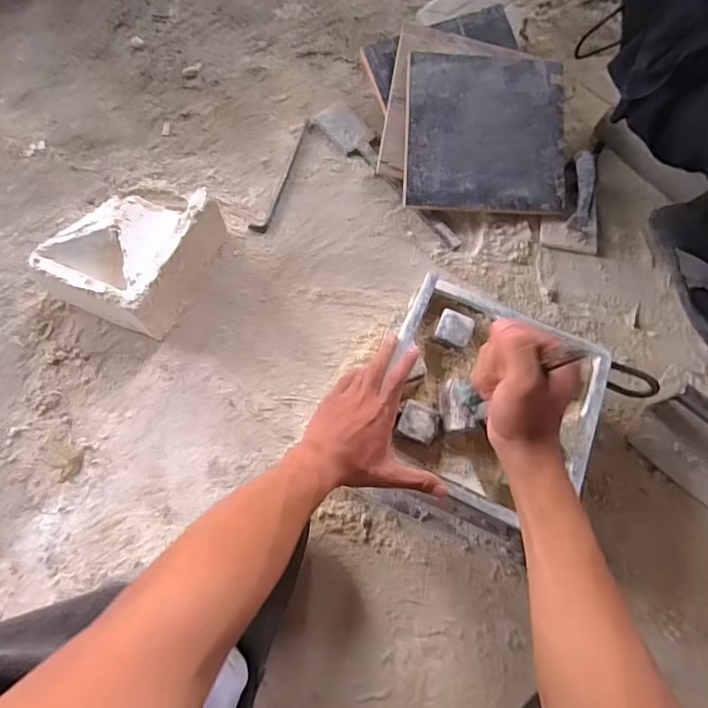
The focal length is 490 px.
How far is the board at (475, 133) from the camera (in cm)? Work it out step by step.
Endpoints: (484, 56), (484, 212)
Physical span ≈ 24.2 cm
Span in pixels = 212 - 56 = 156 px
Distance from the camera = focal length × physical span / span in pixels = 490 × 24.2 / 156 = 76.0 cm
